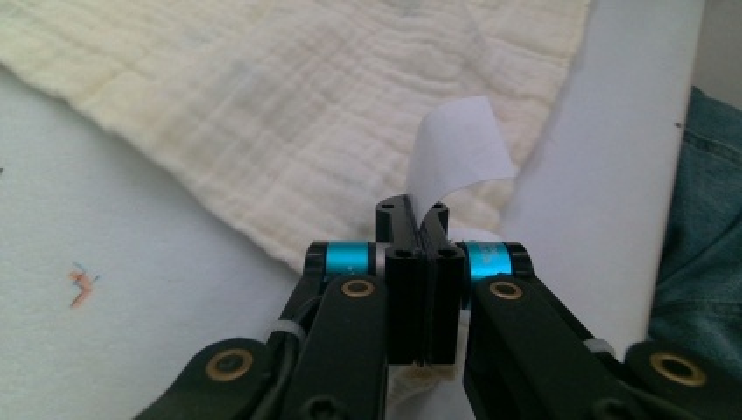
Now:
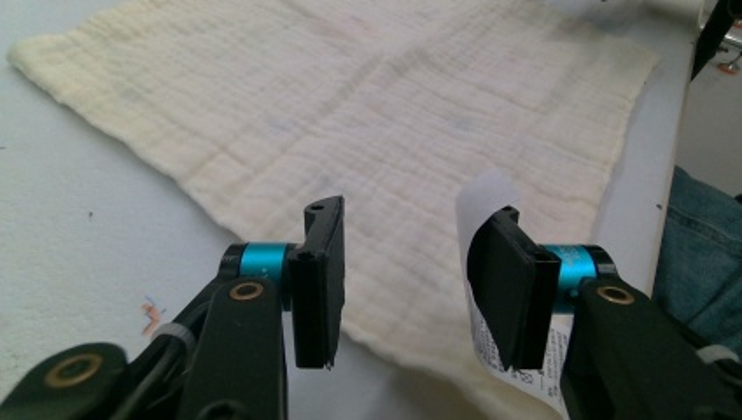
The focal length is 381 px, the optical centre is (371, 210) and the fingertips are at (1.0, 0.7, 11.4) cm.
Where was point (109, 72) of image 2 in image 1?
out of view
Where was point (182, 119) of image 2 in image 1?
[79, 36]
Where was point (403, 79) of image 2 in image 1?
out of view
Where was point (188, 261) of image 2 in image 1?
[124, 218]
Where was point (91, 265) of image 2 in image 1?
[5, 230]
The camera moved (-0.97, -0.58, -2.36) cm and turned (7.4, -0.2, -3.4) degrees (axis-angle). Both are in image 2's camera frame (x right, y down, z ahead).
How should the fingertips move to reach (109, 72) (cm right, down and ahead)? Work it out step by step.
Same point in image 1: out of view, so can't triangulate
Estimated depth ≈ 20.2 cm
Right of the camera ≈ -14.1 cm
Down from the camera ≈ -7.4 cm
Offset = (right, down, depth) - fingertips = (-14.1, -7.4, 20.2) - (1.0, 0.7, 11.4) = (-15.1, -8.1, 8.8) cm
If I closed now, would that point be between the fingertips? no
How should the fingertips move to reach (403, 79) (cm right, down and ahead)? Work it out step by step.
Same point in image 1: out of view, so can't triangulate
Estimated depth ≈ 22.6 cm
Right of the camera = (x - centre x) · depth / focal length = (403 - 371) · 22.6 / 381 = 1.9 cm
Down from the camera = (y - centre y) · depth / focal length = (79 - 210) · 22.6 / 381 = -7.8 cm
Offset = (right, down, depth) - fingertips = (1.9, -7.8, 22.6) - (1.0, 0.7, 11.4) = (0.9, -8.5, 11.2) cm
If I closed now, would that point be between the fingertips? no
